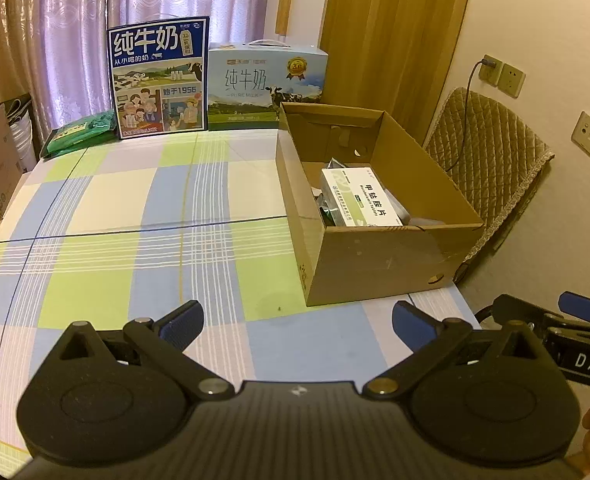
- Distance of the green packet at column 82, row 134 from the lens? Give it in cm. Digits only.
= 51.9
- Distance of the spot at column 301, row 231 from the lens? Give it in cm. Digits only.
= 35.6
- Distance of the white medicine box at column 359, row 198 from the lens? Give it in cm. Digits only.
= 33.9
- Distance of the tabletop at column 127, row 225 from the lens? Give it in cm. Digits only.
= 40.4
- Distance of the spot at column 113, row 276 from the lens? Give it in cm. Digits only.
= 33.9
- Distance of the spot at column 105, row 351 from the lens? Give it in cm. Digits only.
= 6.7
